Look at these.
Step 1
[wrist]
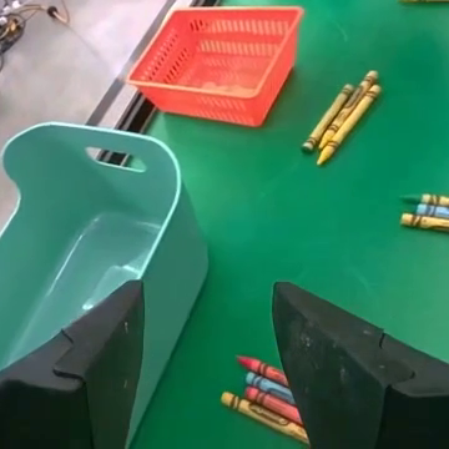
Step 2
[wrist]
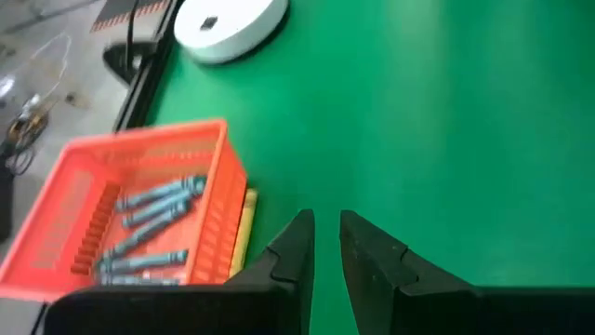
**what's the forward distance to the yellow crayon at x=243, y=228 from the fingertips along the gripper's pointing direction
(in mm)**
Approx. 82 mm

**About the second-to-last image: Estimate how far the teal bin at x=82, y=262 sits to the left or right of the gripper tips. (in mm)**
Left by 100 mm

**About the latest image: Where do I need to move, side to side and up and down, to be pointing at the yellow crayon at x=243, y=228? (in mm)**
Left by 49 mm, then down by 52 mm

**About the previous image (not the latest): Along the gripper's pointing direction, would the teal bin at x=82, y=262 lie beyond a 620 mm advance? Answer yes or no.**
No

